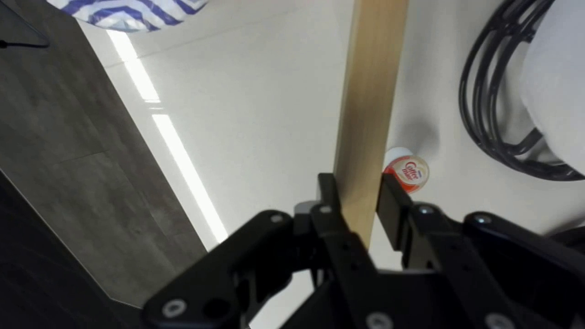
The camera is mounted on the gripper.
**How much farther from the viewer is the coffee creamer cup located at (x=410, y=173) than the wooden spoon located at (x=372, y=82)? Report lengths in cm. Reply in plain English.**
Estimated 11.2cm.

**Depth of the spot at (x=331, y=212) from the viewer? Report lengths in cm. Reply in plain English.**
I'd estimate 12.7cm.

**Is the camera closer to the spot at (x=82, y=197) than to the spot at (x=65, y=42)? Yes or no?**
No

